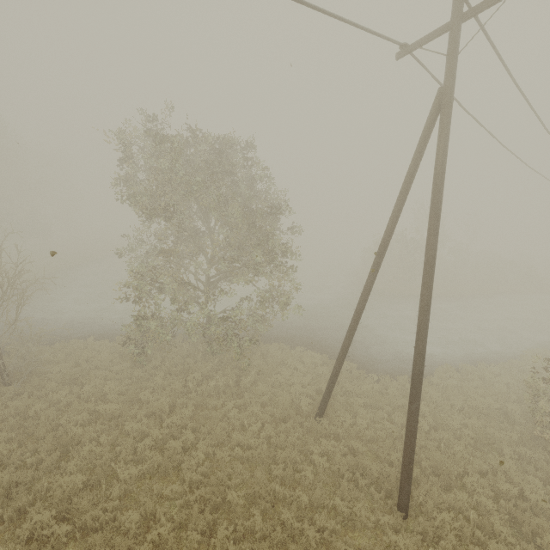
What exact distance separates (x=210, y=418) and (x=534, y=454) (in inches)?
457

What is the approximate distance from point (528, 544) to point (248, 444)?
780 centimetres

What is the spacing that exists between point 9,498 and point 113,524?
326cm

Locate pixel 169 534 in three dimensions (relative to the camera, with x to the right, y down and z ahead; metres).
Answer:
(-2.55, 6.29, 6.67)

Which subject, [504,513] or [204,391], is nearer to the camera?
[504,513]

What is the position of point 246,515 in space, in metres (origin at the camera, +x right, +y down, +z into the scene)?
(-0.72, 6.05, 6.92)

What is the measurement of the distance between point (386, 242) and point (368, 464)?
6.89m

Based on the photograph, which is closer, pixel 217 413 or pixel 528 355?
pixel 217 413

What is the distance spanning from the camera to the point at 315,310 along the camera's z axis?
23.4 meters

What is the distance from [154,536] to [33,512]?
3020mm

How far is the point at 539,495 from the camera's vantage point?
26.3ft

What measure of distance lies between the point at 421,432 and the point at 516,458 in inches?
130

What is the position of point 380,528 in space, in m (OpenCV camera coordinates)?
(2.78, 6.68, 7.26)

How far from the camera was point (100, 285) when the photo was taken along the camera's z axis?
2731cm

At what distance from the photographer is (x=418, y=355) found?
6.75 meters

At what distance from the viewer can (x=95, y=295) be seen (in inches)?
965

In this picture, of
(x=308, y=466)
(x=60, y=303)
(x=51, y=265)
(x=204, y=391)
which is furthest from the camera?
(x=51, y=265)

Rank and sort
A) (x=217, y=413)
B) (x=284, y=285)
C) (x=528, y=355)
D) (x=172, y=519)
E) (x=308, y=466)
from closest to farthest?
(x=172, y=519) < (x=308, y=466) < (x=217, y=413) < (x=284, y=285) < (x=528, y=355)

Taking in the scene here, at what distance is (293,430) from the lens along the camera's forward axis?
33.0ft

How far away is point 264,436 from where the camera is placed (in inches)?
384

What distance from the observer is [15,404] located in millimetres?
10469

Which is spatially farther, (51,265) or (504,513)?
(51,265)

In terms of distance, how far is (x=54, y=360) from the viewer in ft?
45.0
